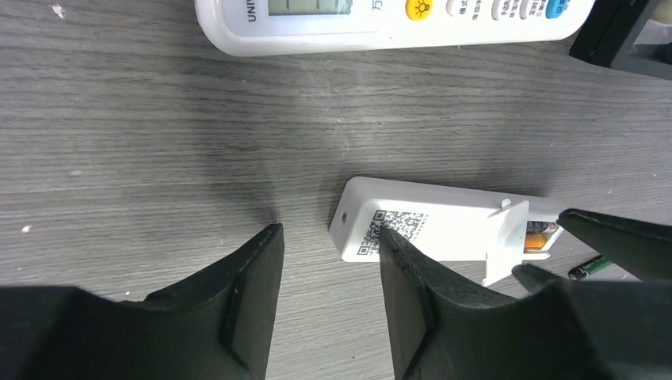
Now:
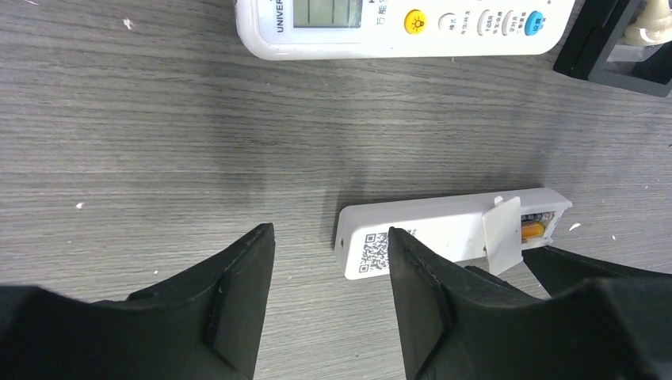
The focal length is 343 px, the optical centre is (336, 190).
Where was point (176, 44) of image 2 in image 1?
[125, 36]
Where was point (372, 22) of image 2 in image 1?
[366, 7]
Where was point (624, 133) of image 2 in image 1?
[638, 121]
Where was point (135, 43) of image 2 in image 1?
[72, 35]
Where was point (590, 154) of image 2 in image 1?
[601, 145]
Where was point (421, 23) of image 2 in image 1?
[426, 6]
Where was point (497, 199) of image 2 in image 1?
[505, 202]
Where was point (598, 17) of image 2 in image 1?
out of view
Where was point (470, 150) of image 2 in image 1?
[474, 145]
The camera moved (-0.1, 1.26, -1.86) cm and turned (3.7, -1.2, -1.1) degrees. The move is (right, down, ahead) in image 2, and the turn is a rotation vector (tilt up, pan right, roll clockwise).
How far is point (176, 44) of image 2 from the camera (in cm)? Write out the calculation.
Match in image 1: (125, 36)
Lens distortion: small
Corrected for the turn = (125, 36) rotated by (-3.7, 1.2, 1.1) degrees = (143, 60)
Parallax in x = 143 - 176 = -33 px
Pixels from centre = 143 - 336 = -193 px
Depth = (focal length * move right - pixels from centre * move ahead) / parallax = (343 * (-0.1) - (-193) * (-1.86)) / (-33) = (-34.3 - 358.98) / (-33) = -393.28 / (-33) = 11.9 cm
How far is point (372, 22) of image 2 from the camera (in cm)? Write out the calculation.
Match in image 1: (366, 7)
Lens distortion: small
Corrected for the turn = (366, 7) rotated by (-3.7, 1.2, 1.1) degrees = (375, 35)
Parallax in y = 35 - 22 = 13 px
Pixels from centre = 35 - 190 = -155 px
Depth = (focal length * move down - pixels from centre * move ahead) / parallax = (343 * 1.26 - (-155) * (-1.86)) / 13 = (432.18 - 288.3) / 13 = 143.88 / 13 = 11.1 cm
